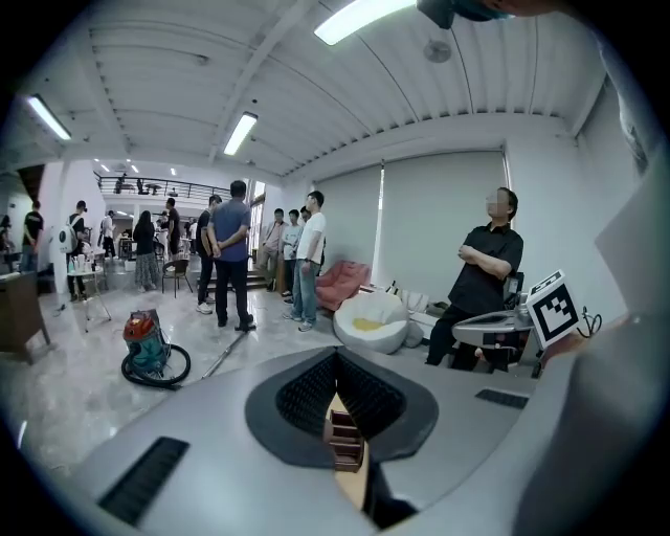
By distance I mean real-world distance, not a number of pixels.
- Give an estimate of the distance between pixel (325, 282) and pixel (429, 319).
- Approximately 158 cm.
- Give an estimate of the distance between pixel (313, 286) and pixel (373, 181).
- Approximately 200 cm.
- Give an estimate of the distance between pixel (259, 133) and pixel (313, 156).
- Approximately 119 cm.
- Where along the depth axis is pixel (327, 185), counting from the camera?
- Approximately 318 cm.
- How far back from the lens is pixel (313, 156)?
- Approximately 287 cm.
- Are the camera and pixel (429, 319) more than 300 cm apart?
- No.
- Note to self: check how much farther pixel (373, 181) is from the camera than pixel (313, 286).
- Approximately 50 cm.
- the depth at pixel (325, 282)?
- Approximately 249 cm.
